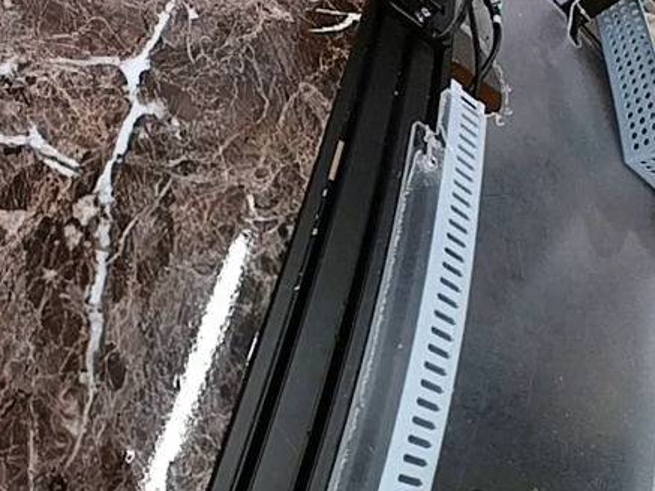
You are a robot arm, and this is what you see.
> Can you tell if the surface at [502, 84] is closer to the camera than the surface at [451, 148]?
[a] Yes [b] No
b
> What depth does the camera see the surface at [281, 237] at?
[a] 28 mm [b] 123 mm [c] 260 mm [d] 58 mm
c
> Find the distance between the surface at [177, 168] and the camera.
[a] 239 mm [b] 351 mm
a
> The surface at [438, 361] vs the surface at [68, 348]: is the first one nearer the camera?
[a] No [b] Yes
a
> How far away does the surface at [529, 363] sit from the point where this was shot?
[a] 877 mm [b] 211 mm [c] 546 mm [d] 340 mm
d
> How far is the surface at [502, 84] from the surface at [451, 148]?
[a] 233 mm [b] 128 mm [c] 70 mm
b
